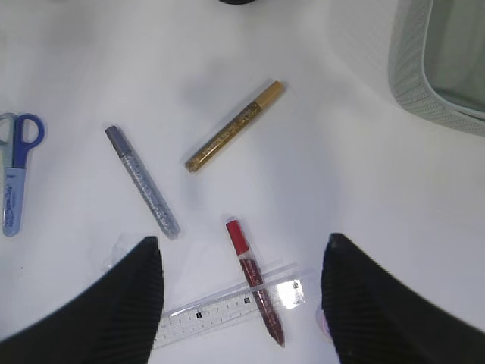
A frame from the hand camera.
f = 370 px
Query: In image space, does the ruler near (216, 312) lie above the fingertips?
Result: No.
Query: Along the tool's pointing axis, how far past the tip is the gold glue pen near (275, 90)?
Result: 28.0 centimeters along the approach axis.
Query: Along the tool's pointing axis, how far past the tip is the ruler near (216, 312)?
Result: 17.9 centimeters along the approach axis.
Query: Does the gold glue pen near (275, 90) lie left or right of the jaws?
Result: Right!
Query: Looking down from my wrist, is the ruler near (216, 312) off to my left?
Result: yes
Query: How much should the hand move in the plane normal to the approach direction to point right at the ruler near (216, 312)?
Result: The gripper should go 2.1 centimeters to the left and 21.1 centimeters down.
